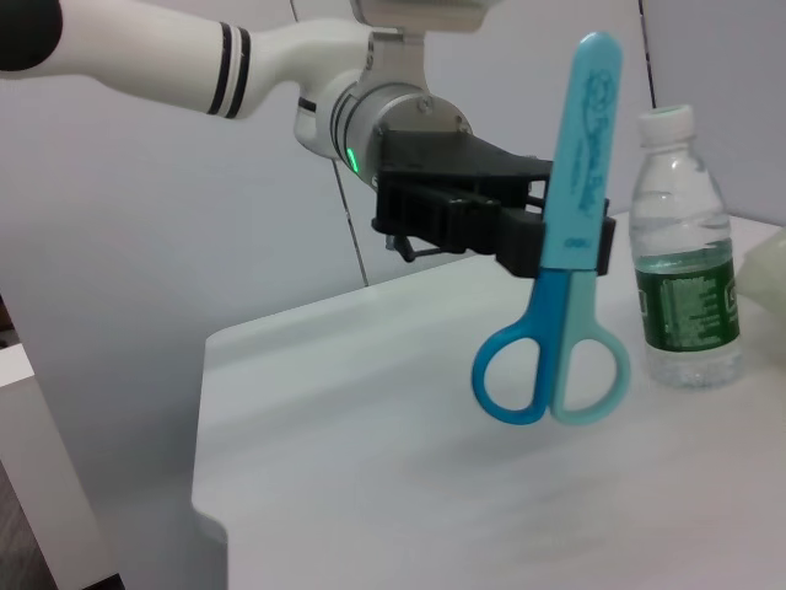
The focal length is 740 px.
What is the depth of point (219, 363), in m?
0.759
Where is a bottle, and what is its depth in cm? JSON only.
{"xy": [682, 271], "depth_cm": 46.3}
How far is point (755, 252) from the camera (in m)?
0.542
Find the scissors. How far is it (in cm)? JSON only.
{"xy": [566, 234], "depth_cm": 30.9}
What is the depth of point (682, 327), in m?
0.473
